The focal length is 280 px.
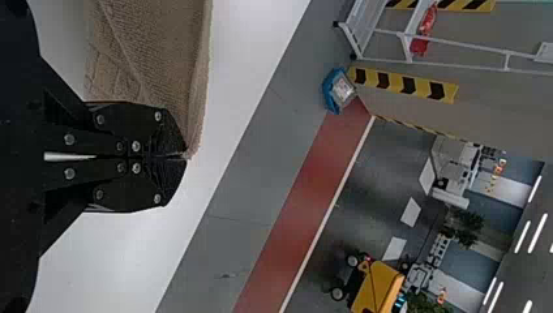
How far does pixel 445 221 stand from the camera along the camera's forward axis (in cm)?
1242.5

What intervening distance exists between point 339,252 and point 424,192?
4.461 m

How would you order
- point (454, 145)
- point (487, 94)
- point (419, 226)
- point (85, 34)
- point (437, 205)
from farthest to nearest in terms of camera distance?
point (437, 205) → point (419, 226) → point (454, 145) → point (487, 94) → point (85, 34)

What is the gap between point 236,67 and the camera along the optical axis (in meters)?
0.434

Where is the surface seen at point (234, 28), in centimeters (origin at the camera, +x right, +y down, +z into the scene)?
(-6.7, -18.4, 40.7)

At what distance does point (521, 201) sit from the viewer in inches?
413.91

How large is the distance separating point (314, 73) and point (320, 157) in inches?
29.68

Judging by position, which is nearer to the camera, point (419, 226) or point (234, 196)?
point (234, 196)

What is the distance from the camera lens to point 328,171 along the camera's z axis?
103.98 inches

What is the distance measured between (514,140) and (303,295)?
2561mm

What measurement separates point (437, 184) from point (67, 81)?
9220 mm

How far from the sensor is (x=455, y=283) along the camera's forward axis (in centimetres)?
1167.2

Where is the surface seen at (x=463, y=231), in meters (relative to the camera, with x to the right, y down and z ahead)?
(7.881, 3.287, 12.098)

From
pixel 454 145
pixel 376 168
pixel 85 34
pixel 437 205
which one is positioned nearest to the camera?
pixel 85 34

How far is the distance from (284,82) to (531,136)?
1623 mm

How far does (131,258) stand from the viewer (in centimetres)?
40.7

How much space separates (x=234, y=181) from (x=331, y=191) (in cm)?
142.7

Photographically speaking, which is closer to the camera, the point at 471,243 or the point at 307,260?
the point at 307,260

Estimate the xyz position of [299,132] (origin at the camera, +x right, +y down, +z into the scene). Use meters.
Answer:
(0.135, -0.166, 2.059)

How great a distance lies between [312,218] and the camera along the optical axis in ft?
8.992

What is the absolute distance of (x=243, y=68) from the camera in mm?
443

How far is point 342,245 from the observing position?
3.736 meters

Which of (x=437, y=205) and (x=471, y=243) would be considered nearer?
(x=437, y=205)
